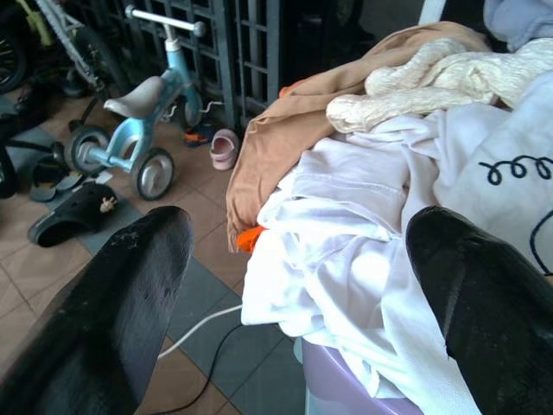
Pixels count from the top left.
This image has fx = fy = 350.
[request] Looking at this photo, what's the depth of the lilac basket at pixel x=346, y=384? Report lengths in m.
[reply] 0.235
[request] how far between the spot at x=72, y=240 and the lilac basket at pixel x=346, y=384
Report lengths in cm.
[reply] 100.0
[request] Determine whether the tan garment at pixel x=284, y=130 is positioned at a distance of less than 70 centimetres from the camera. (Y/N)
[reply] Y.
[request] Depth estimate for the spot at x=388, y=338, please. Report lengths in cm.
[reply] 17.7
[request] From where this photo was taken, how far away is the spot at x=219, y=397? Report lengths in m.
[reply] 0.772
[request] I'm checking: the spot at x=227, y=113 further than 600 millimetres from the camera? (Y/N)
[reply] Y.
